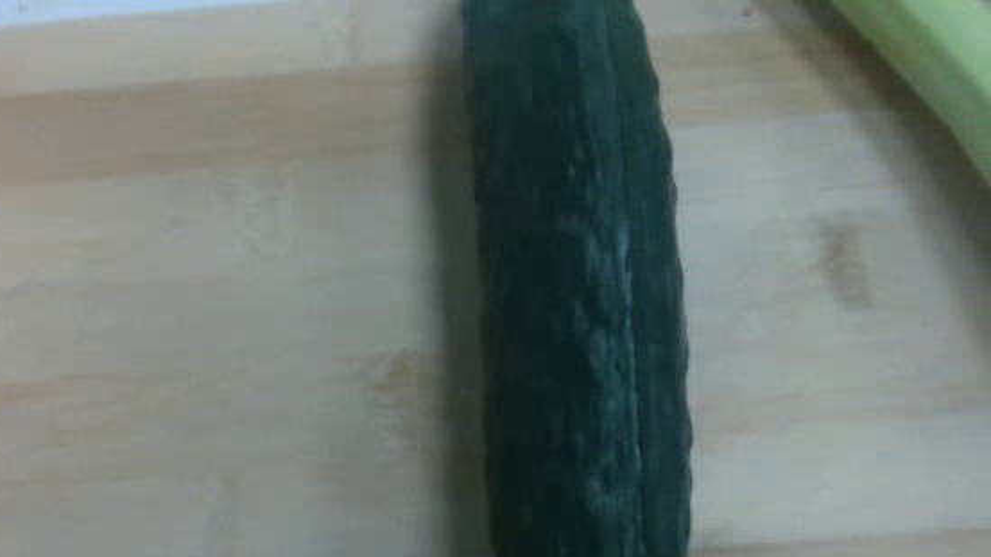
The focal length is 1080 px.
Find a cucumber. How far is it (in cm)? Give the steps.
Location: (583, 359)
Edge pixels: (485, 400), (686, 389)
Size in pixels = √((686 − 485)² + (400 − 389)²) = 201 px
True size ≈ 3.2 cm
Depth = focal length × true size ÷ size in pixels = 1080 × 3.2 ÷ 201 = 17.2 cm
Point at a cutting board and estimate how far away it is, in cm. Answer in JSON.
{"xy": [131, 394], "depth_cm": 23.1}
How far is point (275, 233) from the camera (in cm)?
24.1
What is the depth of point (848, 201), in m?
0.238
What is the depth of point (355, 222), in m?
0.241
